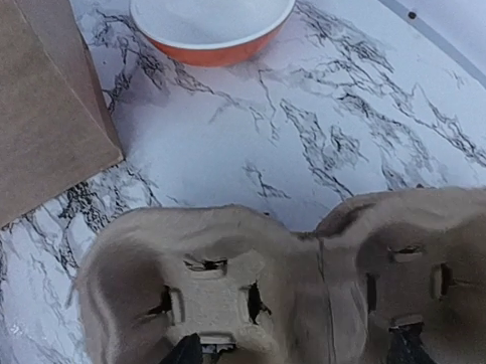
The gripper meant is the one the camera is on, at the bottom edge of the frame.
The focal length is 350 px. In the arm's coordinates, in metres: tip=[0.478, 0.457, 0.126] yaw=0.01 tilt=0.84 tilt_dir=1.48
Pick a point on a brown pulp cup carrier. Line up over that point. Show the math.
Brown pulp cup carrier: at (307, 304)
Spot straight below the gripper: (279, 338)
Gap right in the image: about 0.012 m
Gap up in the image: about 0.016 m
Image right, in the arm's axes = (cos(yaw), sin(yaw)) = (cos(0.01), sin(0.01)) = (1.000, 0.010)
Image up, in the arm's axes = (-sin(yaw), cos(yaw)) = (-0.010, 1.000)
Move = gap right * image right + gap up * image up = 0.012 * (1.000, 0.010) + 0.016 * (-0.010, 1.000) = (0.012, 0.016) m
Goal = tip + move = (0.478, 0.457) + (0.012, 0.016) = (0.490, 0.473) m
Length of the move = sqrt(0.012^2 + 0.016^2) = 0.02000 m
Lined up to begin with (within 0.02 m)? 0.02000 >= 0.02, so no
